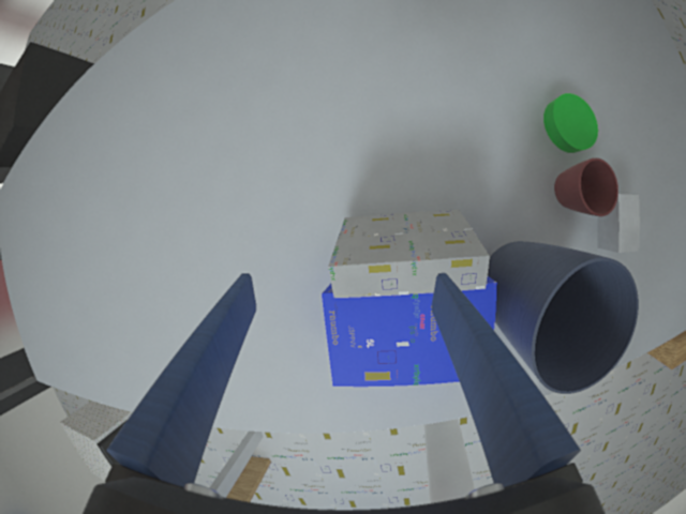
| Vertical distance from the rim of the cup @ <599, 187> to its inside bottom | 0.052m |
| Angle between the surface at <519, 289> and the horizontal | 89 degrees |
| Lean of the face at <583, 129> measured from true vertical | 90 degrees |
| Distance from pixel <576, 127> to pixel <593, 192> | 0.070m |
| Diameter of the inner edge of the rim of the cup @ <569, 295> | 0.094m |
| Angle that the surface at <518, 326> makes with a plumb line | 0 degrees |
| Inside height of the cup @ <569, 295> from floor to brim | 0.136m |
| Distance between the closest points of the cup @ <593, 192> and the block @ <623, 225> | 0.018m |
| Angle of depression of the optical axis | 77 degrees |
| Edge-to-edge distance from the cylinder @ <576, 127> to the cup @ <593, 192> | 0.017m |
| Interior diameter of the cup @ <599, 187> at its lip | 0.051m |
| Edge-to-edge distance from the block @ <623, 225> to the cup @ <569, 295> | 0.071m |
